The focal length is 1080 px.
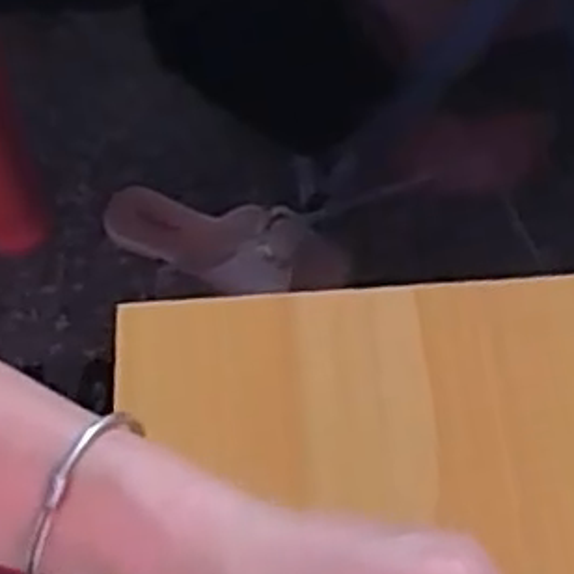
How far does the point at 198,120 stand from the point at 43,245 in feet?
0.660

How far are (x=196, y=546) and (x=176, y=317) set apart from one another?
0.555ft

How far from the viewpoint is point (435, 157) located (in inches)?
38.90

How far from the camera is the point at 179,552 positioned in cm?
29.7

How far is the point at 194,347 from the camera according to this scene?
0.458 m

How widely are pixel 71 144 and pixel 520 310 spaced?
794 mm

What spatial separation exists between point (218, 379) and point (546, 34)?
0.732 meters

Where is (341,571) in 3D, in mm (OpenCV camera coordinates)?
(14, 73, 283)

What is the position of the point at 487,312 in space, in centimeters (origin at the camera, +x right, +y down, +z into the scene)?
(8.4, 1.0, 45.1)

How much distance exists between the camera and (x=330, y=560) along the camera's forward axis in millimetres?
286

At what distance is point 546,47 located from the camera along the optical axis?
3.510ft

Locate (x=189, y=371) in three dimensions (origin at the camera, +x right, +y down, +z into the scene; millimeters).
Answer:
(-41, 35, 461)

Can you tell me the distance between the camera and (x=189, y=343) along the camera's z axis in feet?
1.500

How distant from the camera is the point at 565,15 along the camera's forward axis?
1.055 m

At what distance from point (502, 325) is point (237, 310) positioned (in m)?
0.111

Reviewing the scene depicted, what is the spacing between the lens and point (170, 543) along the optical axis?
298 mm

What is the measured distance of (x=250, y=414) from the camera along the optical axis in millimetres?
465

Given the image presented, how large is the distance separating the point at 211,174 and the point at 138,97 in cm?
11.3

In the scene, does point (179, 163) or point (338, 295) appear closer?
point (338, 295)
